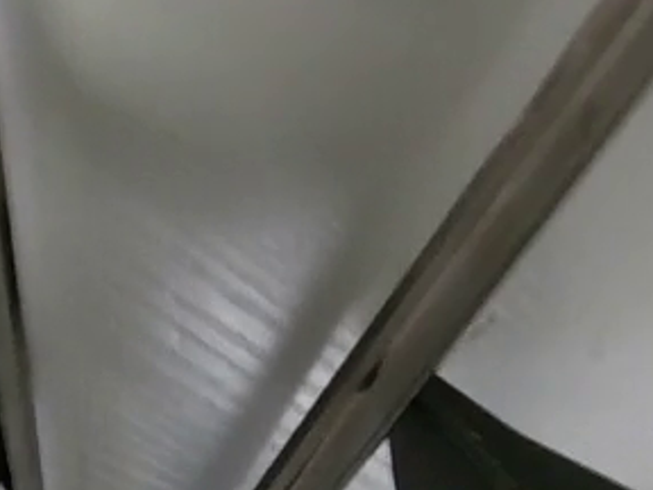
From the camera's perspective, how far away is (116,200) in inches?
5.11

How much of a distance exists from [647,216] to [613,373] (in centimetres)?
3.0

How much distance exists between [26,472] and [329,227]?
6.8 cm

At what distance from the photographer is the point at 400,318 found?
5.66 inches

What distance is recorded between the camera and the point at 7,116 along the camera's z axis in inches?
4.76

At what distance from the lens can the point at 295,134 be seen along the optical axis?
0.128 meters

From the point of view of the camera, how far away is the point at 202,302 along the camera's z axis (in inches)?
5.47

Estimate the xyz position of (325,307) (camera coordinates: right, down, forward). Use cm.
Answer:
(0.0, 1.0, 14.4)

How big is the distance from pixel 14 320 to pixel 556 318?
0.287 ft

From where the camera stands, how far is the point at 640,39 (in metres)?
0.127

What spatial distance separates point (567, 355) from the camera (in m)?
0.155

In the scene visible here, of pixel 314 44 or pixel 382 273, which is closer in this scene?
pixel 314 44

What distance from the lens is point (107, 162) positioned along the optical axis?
126mm

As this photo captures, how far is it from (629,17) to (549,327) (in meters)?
0.051

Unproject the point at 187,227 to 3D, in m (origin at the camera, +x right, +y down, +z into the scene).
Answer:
(-0.021, -0.003, 0.134)

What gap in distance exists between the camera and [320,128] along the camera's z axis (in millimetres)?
128

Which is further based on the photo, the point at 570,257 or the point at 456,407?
the point at 570,257

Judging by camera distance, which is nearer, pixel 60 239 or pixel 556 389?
pixel 60 239

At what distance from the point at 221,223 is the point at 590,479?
65 mm

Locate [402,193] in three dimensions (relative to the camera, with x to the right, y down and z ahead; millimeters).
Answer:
(11, -7, 135)

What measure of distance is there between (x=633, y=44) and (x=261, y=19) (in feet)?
0.167
